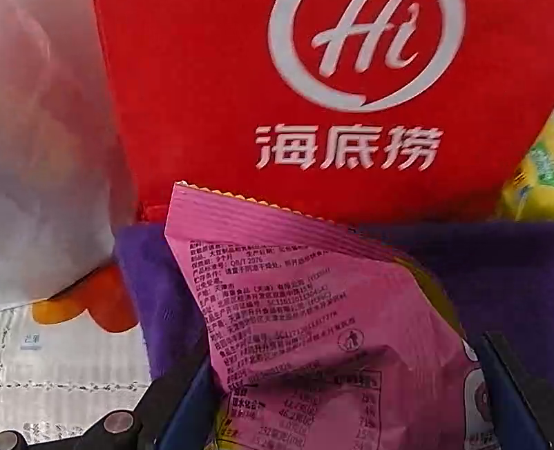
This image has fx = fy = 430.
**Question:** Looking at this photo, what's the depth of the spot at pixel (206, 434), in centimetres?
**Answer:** 8.8 cm.

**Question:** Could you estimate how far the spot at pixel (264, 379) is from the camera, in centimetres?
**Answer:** 8.9 cm.

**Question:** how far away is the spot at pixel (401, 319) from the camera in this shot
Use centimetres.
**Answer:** 9.2 cm.

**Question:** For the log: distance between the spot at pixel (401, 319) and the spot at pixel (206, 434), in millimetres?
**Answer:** 52 mm.

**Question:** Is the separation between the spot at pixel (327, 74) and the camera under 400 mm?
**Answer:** Yes.

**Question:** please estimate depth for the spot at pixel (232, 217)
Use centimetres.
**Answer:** 11.4 cm.

